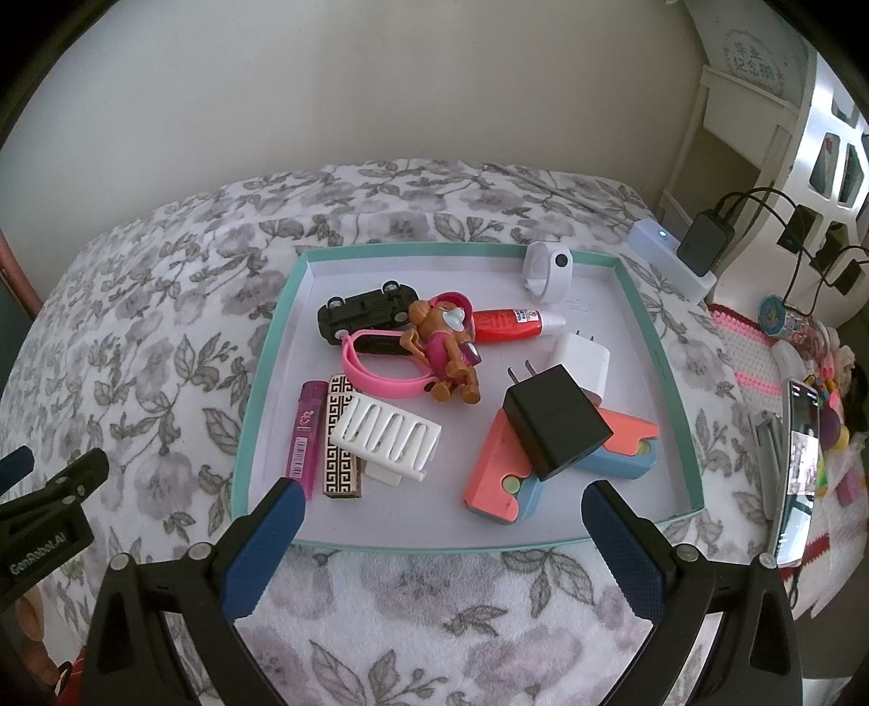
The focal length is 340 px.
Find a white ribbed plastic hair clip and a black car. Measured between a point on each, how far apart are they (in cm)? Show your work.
White ribbed plastic hair clip: pixel (384, 435), depth ≈ 16.1 cm
Black car: pixel (381, 307), depth ≈ 23.2 cm
Gap across the image ≈ 8.1 cm
Depth gap = 23.2 − 16.1 = 7.1 cm
Total distance = √(gap across the image² + depth gap²) = √(8.1² + 7.1²) = 10.8 cm
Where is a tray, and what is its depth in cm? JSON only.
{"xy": [427, 516], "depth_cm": 18.5}
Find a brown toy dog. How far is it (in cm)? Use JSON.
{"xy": [435, 341], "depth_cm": 20.0}
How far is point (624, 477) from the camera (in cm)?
18.5
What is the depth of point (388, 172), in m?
0.39
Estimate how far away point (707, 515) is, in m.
0.18
